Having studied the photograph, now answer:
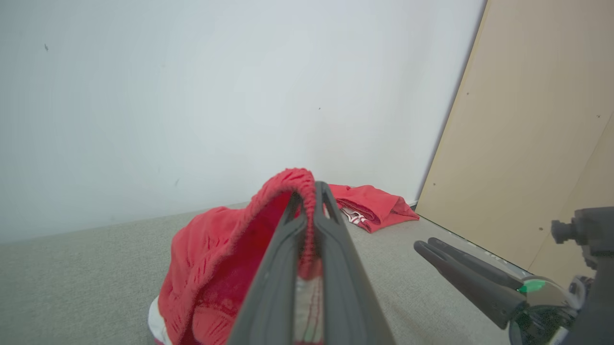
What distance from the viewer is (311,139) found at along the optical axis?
2.401 ft

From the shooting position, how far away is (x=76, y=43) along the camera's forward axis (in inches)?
14.27

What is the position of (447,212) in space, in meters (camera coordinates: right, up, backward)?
(0.707, -0.152, -1.160)

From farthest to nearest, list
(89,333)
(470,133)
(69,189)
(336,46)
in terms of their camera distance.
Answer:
1. (470,133)
2. (336,46)
3. (69,189)
4. (89,333)

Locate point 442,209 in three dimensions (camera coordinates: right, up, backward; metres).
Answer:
(0.690, -0.134, -1.173)

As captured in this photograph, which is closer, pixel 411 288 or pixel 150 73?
pixel 411 288

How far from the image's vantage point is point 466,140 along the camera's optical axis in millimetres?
1074

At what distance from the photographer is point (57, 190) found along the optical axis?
40.7 centimetres

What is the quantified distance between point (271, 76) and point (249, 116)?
0.380 feet

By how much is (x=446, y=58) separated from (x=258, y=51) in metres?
0.93

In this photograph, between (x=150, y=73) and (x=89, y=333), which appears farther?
(x=150, y=73)

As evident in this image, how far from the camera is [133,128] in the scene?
1.479 feet

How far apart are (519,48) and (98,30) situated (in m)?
1.35

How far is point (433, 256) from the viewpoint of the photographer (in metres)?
0.22

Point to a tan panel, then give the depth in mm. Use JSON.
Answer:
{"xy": [542, 119], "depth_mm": 843}

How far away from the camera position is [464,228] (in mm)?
1106

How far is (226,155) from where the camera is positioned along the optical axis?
58.7cm

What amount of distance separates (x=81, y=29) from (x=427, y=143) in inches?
50.95

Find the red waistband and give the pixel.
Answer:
(288,180)
